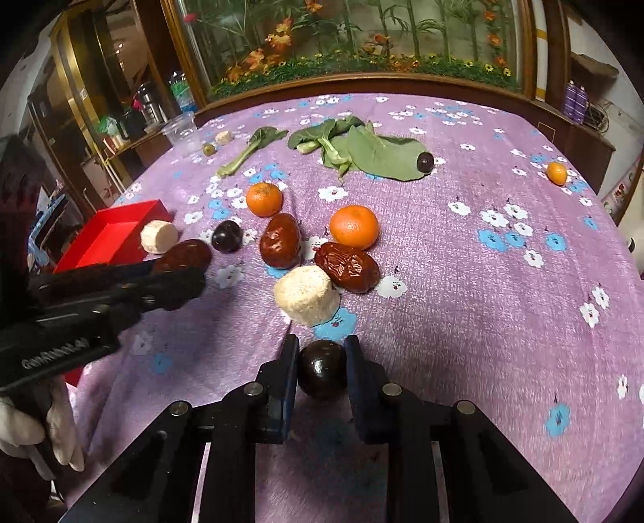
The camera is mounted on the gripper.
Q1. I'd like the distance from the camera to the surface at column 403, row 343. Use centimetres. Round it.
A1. 13cm from the camera.

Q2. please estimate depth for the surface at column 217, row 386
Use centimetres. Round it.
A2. Roughly 13cm from the viewpoint.

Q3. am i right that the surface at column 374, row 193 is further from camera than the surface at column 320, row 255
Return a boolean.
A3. True

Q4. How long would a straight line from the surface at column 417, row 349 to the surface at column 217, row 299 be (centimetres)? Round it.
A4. About 14cm apart.

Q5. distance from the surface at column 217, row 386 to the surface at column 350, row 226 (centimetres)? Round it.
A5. Roughly 13cm.

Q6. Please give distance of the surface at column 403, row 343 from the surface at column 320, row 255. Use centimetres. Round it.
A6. Around 7cm.

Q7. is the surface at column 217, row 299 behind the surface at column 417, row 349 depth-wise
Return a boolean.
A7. True

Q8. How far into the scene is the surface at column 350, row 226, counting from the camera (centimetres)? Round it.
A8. Approximately 16cm.

